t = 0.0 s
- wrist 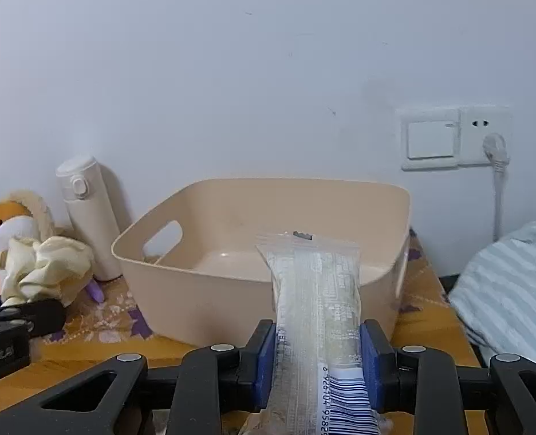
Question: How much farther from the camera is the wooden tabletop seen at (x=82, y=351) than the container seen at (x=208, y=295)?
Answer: 9.5 cm

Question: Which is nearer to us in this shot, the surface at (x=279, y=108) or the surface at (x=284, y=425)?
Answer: The surface at (x=284, y=425)

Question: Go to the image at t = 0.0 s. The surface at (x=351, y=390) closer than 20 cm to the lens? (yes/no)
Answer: Yes

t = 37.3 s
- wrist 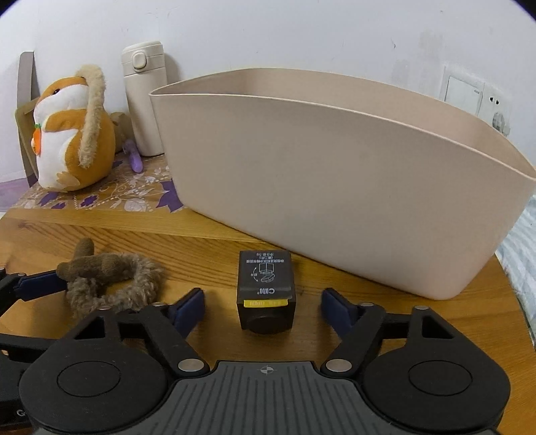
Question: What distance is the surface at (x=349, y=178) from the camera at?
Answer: 12.0 cm

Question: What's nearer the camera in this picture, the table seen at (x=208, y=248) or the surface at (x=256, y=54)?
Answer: The table seen at (x=208, y=248)

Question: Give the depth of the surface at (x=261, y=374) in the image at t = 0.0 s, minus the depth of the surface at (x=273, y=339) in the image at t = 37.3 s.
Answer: -4.8 cm

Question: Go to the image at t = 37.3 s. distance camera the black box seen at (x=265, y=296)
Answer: 13.0 cm

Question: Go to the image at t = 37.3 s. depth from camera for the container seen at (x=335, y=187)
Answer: 12.8 cm

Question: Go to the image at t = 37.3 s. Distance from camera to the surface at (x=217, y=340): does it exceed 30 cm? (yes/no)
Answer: No

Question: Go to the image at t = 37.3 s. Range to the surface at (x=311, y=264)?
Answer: 18.8 cm

